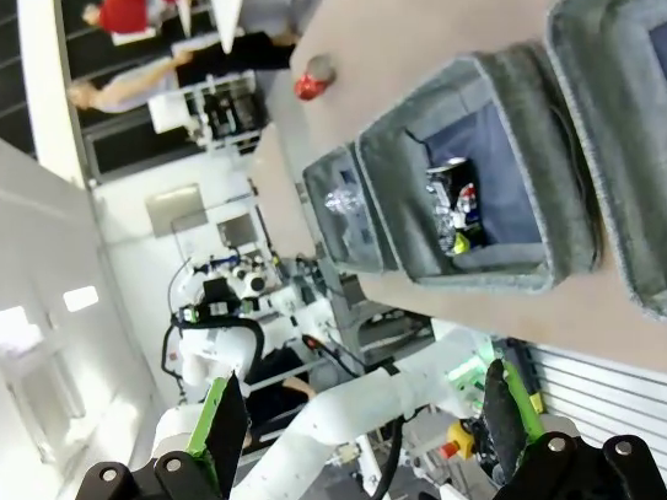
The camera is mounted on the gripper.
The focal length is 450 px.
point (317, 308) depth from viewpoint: 201 cm
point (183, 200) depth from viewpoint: 586 cm
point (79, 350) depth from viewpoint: 342 cm
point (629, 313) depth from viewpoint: 35 cm
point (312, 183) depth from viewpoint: 93 cm
